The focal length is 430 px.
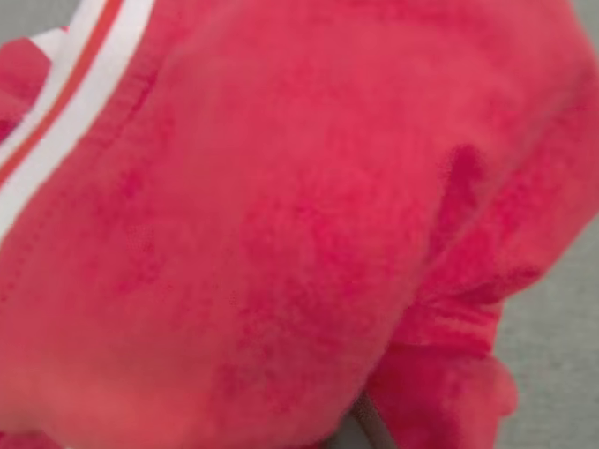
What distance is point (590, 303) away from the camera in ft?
0.582

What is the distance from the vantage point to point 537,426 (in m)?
0.157

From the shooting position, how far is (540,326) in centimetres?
17.2

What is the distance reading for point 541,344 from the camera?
6.64 inches
